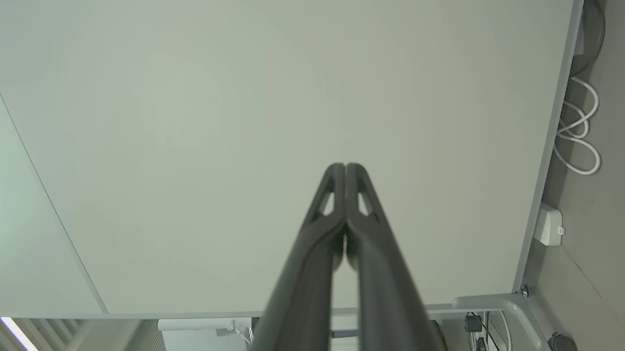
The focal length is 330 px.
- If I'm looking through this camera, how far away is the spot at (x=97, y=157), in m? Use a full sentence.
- The distance between the lens and the spot at (x=97, y=157) is 0.746 metres.
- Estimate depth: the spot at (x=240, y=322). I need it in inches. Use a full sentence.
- The distance between the lens and the spot at (x=240, y=322) is 39.3 inches.
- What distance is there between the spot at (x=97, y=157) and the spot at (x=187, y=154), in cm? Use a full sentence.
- In the real scene, the spot at (x=97, y=157) and the spot at (x=187, y=154) are separated by 19.8 centimetres, point to point.
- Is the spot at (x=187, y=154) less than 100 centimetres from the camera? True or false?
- True.
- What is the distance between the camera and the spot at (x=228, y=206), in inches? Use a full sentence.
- The camera is separated from the spot at (x=228, y=206) by 30.9 inches.
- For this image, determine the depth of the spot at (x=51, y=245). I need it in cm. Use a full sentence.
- Measured from the camera, the spot at (x=51, y=245) is 89.4 centimetres away.
